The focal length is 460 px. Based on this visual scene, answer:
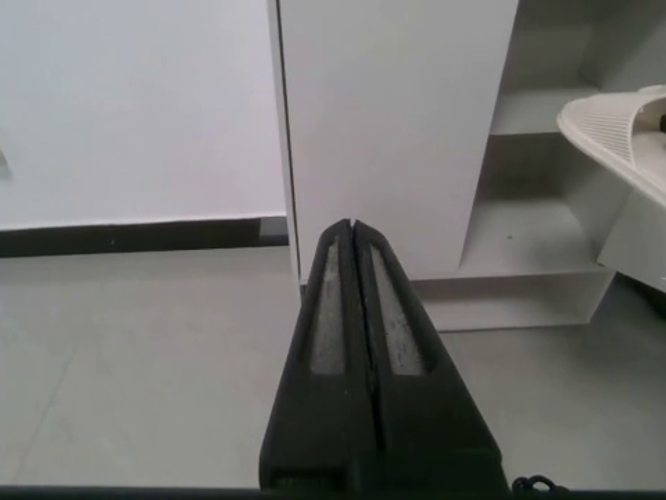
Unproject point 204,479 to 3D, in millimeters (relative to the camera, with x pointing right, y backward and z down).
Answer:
(-153, -528, 274)

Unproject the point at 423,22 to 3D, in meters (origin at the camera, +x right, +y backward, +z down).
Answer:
(0.080, -0.406, -0.202)

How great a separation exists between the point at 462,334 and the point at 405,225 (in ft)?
0.801

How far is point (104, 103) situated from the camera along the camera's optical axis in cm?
65.8

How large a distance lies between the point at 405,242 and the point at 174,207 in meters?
0.426

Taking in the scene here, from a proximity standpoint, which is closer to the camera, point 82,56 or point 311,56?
point 311,56

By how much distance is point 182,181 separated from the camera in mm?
747

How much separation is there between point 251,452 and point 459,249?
364 mm

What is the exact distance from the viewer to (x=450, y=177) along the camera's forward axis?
51.0 centimetres

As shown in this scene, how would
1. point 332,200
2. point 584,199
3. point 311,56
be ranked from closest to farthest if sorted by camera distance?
point 311,56 → point 332,200 → point 584,199

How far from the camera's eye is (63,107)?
2.151ft

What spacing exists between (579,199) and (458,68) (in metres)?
0.349

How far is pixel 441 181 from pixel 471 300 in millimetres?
275

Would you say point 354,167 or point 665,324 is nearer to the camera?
point 354,167

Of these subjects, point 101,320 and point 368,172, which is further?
point 101,320

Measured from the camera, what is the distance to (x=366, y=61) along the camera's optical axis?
0.422 meters

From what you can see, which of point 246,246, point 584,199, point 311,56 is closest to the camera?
point 311,56

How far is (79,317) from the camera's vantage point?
70.6cm

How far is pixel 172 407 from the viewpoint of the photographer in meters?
0.598

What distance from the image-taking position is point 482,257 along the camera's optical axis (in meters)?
0.636

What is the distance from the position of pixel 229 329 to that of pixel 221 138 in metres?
0.299

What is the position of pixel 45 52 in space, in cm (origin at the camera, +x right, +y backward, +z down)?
(-39.9, -60.8, -27.4)

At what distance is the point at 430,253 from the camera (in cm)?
58.2
